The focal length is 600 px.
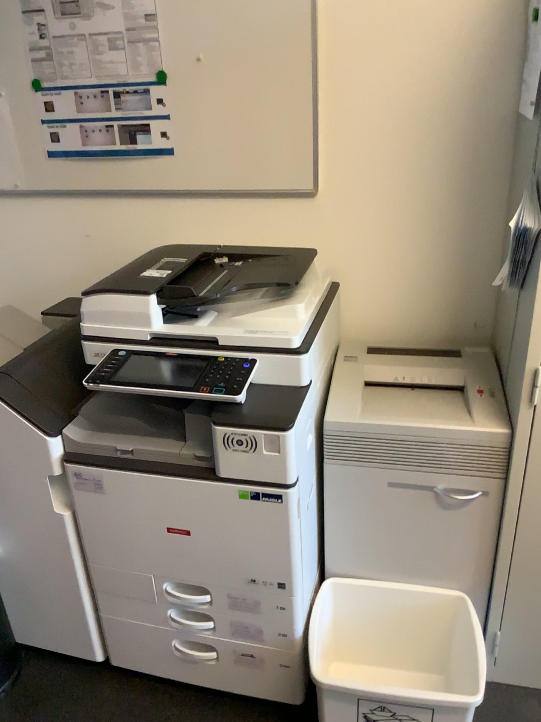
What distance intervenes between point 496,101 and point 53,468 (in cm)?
145

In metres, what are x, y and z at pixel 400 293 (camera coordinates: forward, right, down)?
(1.80, 0.39, -0.18)

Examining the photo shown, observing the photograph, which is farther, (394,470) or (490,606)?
(490,606)

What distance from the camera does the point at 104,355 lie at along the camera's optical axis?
1465 mm

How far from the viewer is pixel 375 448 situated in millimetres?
1484

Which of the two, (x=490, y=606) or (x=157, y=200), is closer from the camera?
(x=490, y=606)

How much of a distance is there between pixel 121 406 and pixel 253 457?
1.41 feet

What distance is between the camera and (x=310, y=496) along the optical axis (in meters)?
1.59

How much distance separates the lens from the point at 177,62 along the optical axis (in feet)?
5.37

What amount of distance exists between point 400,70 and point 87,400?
118 centimetres

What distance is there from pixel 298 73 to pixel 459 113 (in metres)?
0.43

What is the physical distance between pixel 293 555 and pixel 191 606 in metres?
0.32

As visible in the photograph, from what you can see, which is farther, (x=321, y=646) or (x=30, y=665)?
(x=30, y=665)

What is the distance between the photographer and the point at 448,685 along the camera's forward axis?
167cm

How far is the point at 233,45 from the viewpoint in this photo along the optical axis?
1.59m

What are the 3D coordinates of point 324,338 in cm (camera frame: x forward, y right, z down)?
(150, 14, -4)

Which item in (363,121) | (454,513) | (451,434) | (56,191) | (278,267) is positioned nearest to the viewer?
(451,434)

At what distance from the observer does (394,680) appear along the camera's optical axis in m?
1.61

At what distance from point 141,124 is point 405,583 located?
149 centimetres

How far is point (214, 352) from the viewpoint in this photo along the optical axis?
1.39 m

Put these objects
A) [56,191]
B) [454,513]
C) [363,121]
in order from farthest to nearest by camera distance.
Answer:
[56,191] → [363,121] → [454,513]

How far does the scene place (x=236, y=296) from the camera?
5.22ft

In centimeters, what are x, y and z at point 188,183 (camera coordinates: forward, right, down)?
(178, -24, -50)
